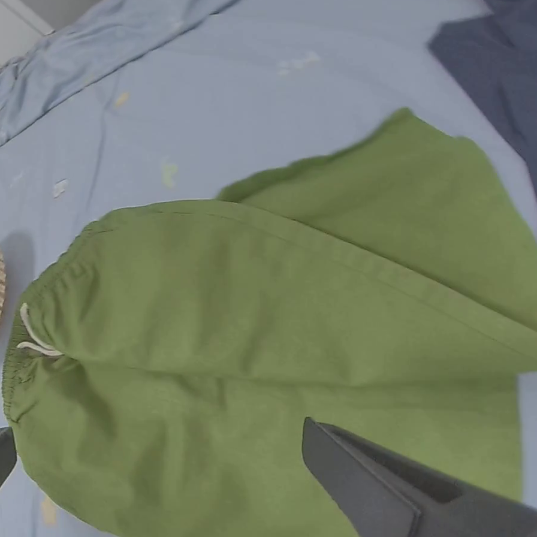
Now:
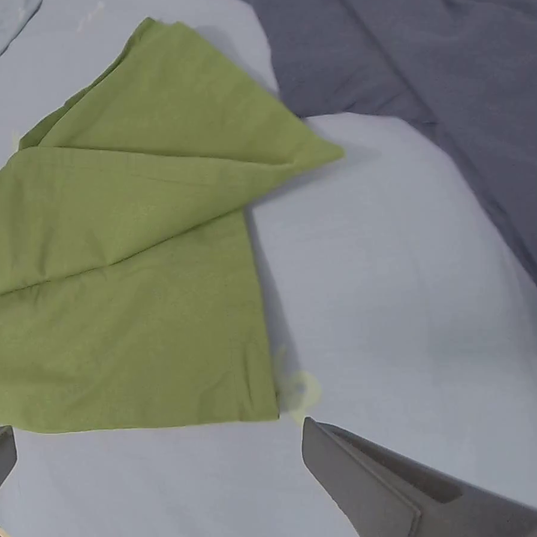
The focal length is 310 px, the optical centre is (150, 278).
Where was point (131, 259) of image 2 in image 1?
[382, 390]
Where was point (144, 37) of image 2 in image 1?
[408, 131]
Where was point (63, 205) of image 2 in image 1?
[297, 299]
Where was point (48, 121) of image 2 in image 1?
[265, 178]
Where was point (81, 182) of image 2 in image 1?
[335, 282]
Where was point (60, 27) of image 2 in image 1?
[243, 59]
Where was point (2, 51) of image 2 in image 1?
[135, 57]
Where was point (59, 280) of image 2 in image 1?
[256, 382]
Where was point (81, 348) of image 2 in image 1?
[283, 472]
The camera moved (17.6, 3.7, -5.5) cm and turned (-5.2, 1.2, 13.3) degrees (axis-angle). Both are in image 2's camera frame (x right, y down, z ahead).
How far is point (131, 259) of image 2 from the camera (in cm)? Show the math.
Match in image 1: (382, 390)
Lens distortion: too large to triangulate
Depth ≈ 23.2 cm
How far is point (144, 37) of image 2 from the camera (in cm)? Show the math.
Match in image 1: (408, 131)
Lens distortion: too large to triangulate
Depth ≈ 24.5 cm
